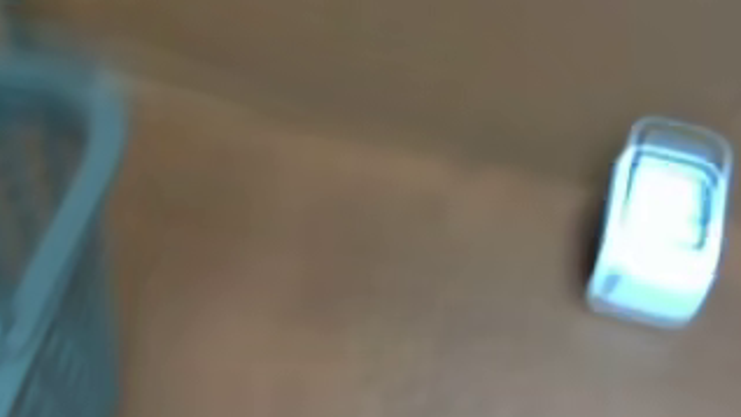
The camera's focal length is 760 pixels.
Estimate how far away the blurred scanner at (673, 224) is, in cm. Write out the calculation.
Real size ≈ 9.6 cm
Edge pixels: (604, 209), (722, 236)
Apparent size = √((722 − 604)² + (236 − 209)²) = 121 px
Depth = focal length × real size ÷ apparent size = 760 × 9.6 ÷ 121 = 60.3 cm
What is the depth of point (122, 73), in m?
0.797
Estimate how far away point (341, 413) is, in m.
0.578
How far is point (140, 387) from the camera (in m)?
0.584
